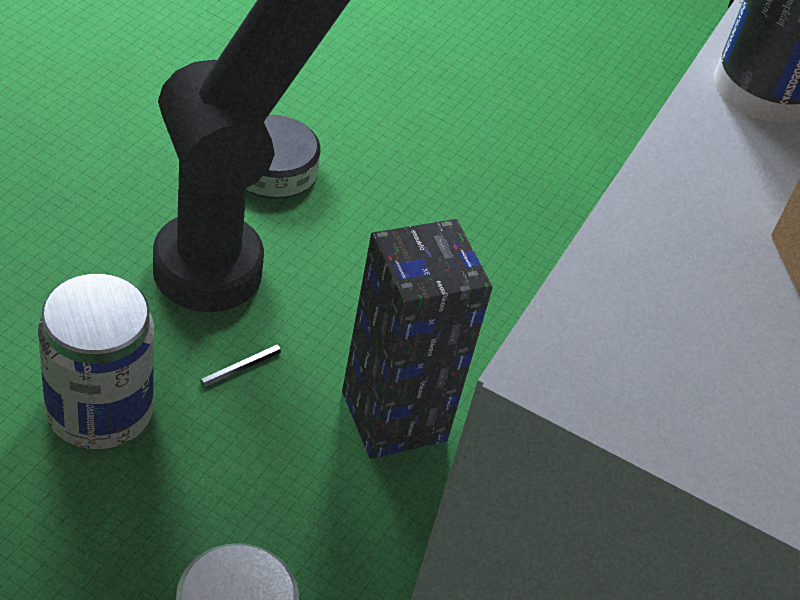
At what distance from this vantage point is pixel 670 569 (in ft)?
2.200

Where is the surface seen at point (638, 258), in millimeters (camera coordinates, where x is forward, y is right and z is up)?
(728, 130, 23)

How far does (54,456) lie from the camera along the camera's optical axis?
101.9cm

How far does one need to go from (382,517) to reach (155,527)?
6.76 inches

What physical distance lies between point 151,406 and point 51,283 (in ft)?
0.552

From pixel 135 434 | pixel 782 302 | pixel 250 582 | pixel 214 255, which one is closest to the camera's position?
pixel 782 302

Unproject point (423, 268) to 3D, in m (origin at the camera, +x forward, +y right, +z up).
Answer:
(0.943, 0.017, 0.022)

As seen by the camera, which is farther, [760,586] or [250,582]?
[250,582]

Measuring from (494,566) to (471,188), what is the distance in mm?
598

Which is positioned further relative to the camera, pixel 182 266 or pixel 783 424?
pixel 182 266

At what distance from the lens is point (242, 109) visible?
3.278 feet

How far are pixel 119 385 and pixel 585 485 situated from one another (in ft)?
1.411

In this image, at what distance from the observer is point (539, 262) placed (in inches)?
48.54

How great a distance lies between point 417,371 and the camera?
98.9cm

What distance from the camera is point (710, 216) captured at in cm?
76.0

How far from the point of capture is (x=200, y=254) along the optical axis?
1.107 meters

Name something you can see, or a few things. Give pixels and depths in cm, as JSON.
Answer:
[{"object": "box", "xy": [414, 335], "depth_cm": 95.3}]

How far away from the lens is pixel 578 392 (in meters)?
0.659
